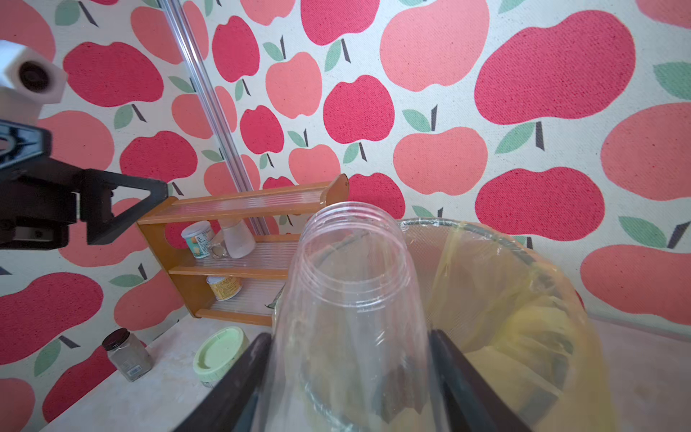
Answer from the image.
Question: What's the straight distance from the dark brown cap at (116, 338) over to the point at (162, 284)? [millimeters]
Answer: 194 millimeters.

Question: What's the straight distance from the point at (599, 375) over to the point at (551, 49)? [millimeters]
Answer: 417 millimeters.

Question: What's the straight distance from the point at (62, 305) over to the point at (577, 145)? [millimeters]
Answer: 1067 millimeters.

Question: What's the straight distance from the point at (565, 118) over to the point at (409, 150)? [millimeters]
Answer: 257 millimeters.

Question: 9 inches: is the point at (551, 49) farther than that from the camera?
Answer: Yep.

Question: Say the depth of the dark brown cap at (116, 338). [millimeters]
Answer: 519 millimeters.

